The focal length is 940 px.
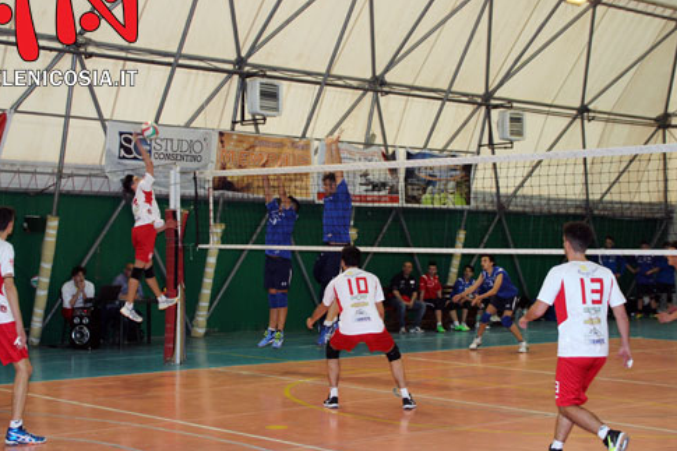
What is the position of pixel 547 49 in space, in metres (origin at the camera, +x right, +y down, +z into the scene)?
(5.16, -4.34, 23.15)

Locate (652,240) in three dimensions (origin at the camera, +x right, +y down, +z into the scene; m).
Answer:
(9.00, 0.44, 26.87)

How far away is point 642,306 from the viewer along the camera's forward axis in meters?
25.3

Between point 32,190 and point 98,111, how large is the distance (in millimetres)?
1898

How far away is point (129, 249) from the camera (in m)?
18.6

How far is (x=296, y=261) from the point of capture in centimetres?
2089

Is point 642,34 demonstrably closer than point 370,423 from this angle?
No

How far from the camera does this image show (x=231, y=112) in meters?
19.7

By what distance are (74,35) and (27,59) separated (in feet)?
3.02

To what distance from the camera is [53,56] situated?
1711cm

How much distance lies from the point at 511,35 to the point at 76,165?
10644mm

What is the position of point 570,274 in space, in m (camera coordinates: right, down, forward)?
(1.70, 0.36, 6.89)

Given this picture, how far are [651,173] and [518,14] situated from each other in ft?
24.2

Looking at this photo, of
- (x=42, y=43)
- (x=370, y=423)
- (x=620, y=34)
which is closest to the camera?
(x=370, y=423)

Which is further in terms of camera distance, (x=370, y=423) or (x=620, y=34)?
(x=620, y=34)

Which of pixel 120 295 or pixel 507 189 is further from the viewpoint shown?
pixel 507 189

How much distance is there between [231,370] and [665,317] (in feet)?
19.4

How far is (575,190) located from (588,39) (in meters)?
4.32

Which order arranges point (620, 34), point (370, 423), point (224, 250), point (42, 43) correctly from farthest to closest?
point (620, 34), point (224, 250), point (42, 43), point (370, 423)

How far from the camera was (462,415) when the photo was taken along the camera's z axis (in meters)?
9.39

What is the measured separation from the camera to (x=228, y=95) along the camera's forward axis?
19.5 meters

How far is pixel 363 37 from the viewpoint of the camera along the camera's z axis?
807 inches

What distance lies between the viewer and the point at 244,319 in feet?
66.0
